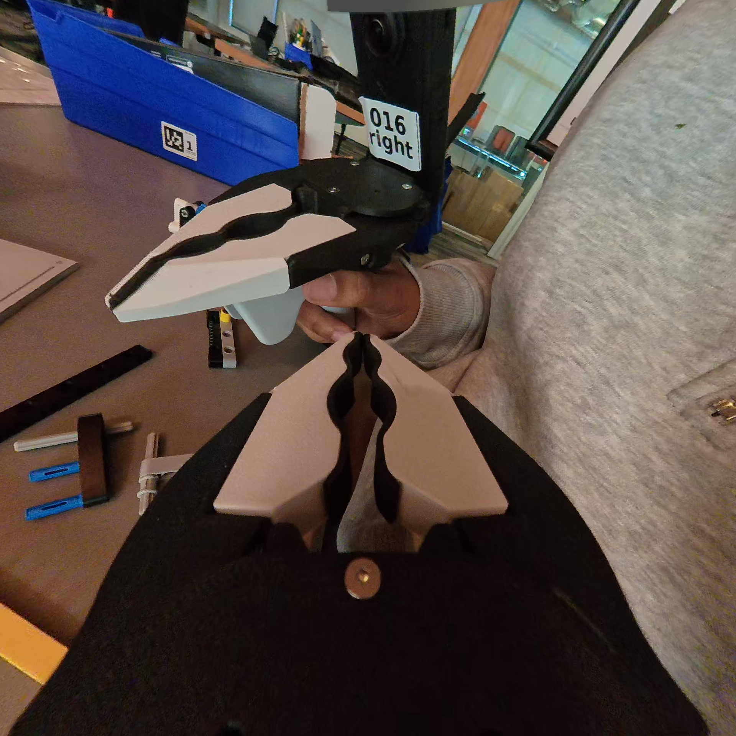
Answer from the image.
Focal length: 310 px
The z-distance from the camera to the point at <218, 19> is 463.6 cm.
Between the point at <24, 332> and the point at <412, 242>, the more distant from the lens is the point at <412, 242>.
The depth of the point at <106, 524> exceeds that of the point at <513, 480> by 5.5 cm.
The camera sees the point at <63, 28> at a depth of 31.9 cm.
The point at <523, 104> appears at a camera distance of 422.5 cm.
